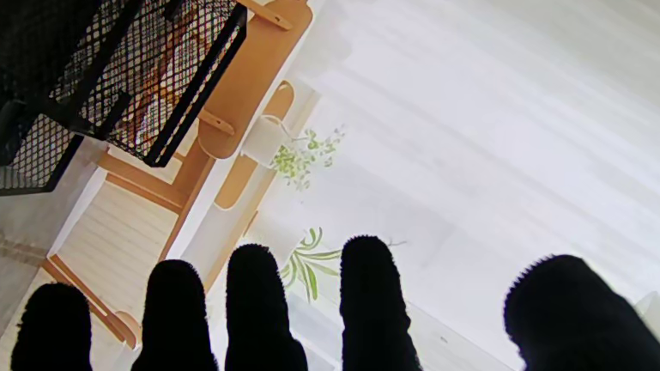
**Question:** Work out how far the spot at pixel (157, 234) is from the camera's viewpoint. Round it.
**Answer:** 20 in

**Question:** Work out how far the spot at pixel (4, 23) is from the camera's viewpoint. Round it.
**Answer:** 8 in

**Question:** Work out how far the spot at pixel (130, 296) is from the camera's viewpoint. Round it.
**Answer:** 20 in

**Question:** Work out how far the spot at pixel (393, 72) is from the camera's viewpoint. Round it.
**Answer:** 19 in

